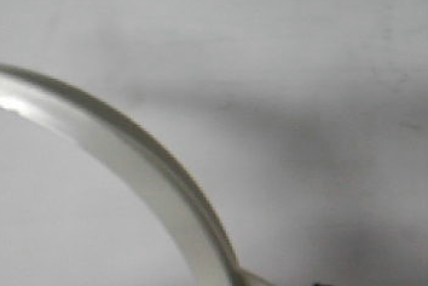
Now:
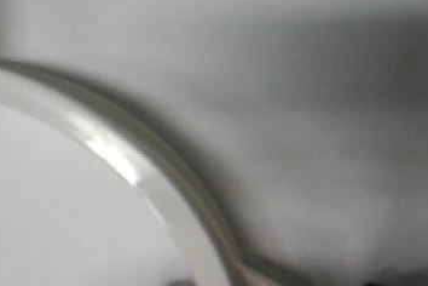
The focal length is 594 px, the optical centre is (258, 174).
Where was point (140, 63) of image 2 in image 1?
out of view
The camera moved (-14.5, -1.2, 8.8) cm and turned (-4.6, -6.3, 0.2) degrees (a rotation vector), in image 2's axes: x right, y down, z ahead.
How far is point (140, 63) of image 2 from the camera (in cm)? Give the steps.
Same point in image 1: out of view, so can't triangulate
Depth by eye ≈ 12.0 cm
